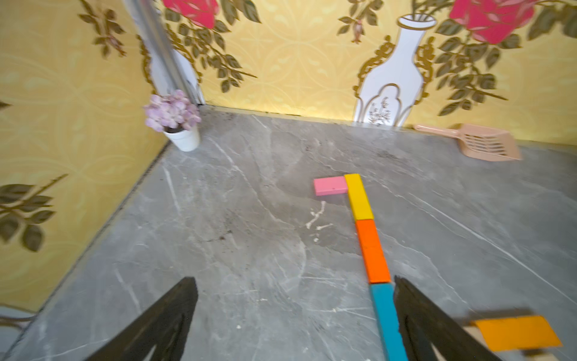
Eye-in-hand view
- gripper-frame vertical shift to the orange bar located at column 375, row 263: 157 millimeters down
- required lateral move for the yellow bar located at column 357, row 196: right
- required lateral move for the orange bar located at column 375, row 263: right
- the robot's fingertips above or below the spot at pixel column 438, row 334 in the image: above
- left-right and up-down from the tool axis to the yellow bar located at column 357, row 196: 123 millimeters right, then 110 millimeters down
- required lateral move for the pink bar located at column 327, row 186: right
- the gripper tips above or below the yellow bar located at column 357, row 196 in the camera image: below
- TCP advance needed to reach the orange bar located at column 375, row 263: 149 millimeters
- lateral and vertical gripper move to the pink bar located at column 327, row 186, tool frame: 71 millimeters right, then 101 millimeters down
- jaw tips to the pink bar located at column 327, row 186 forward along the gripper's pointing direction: 270 millimeters
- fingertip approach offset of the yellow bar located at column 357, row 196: 249 millimeters
